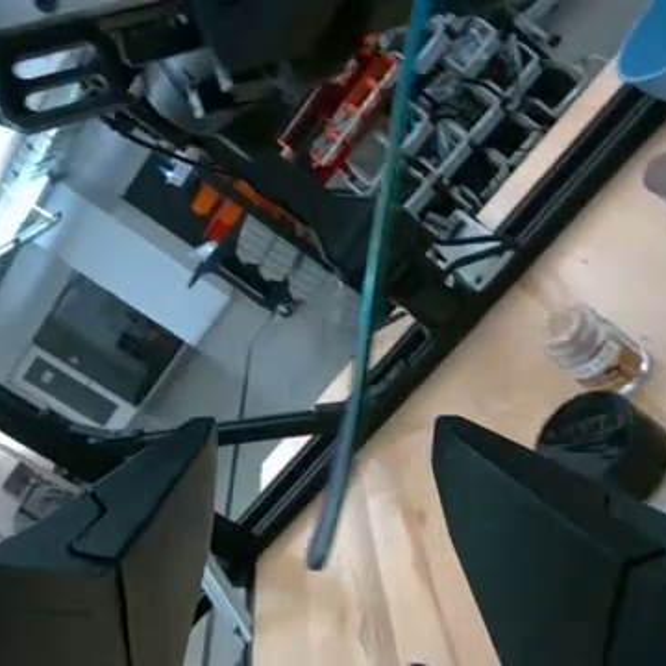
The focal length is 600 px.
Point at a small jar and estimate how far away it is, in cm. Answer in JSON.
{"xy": [602, 357], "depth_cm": 35.6}
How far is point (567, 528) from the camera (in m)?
0.067
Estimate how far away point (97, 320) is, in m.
4.798
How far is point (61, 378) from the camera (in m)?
4.864
